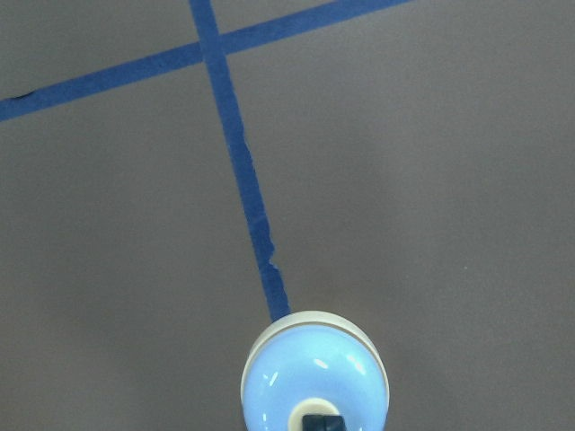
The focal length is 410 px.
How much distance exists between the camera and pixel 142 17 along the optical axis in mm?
197

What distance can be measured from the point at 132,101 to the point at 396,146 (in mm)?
127

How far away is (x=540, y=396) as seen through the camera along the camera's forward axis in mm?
192

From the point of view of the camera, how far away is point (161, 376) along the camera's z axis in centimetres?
20.0

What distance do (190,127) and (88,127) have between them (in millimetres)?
50

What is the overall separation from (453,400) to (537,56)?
0.164 meters

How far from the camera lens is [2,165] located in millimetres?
203

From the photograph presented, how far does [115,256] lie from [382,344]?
135mm

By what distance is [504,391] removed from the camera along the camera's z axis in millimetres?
193

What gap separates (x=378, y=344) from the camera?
7.71 inches

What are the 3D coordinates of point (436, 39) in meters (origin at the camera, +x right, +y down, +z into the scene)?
(0.069, -0.081, 0.192)

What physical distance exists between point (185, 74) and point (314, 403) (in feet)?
0.513

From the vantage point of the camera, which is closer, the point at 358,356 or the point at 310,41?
the point at 358,356

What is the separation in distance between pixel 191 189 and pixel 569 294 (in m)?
0.183

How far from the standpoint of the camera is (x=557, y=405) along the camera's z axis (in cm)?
19.2

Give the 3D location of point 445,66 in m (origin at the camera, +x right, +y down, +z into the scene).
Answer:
(0.073, -0.068, 0.192)

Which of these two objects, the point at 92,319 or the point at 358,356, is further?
the point at 92,319

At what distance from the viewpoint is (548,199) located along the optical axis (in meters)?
0.191

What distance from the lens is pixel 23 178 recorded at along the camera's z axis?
0.203m

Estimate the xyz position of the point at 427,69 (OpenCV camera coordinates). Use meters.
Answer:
(0.065, -0.067, 0.192)
